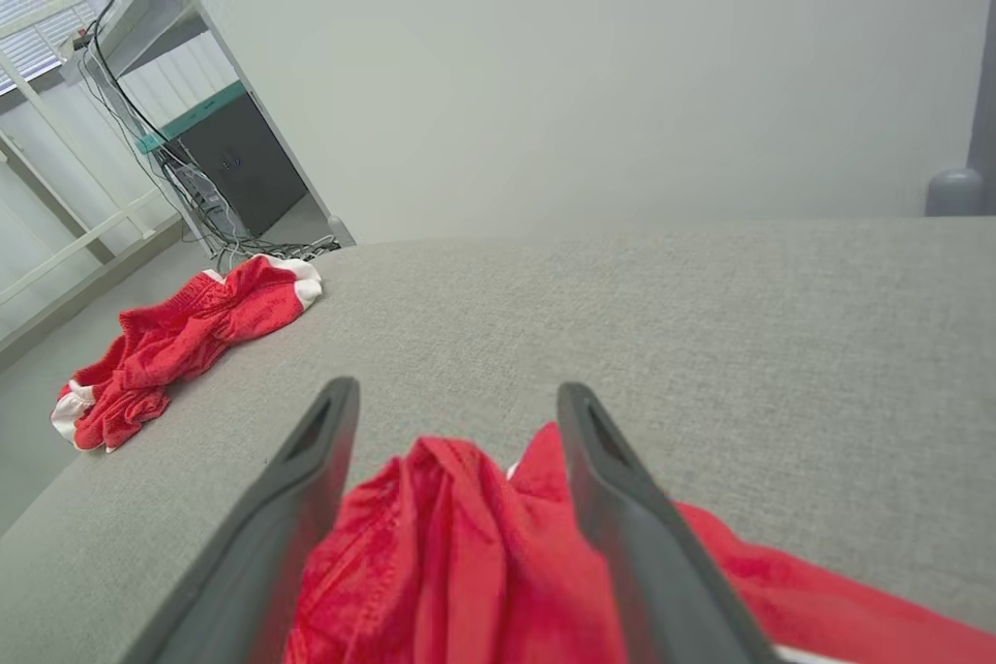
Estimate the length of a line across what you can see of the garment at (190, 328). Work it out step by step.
Actual size ≈ 25.3 cm
Opposite edges: (54, 426), (287, 259)
Apparent size = sqrt((287 - 54)^2 + (426 - 259)^2) = 287 px
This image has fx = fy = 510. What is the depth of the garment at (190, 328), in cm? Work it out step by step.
Distance = focal length * actual size / apparent size = 510 * 25.3 / 287 = 45.0 cm
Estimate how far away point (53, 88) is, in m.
2.52
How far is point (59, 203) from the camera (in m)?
2.67
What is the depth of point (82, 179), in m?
2.72
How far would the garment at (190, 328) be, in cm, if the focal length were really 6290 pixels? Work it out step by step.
Distance = focal length * actual size / apparent size = 6290 * 25.3 / 287 = 554.5 cm
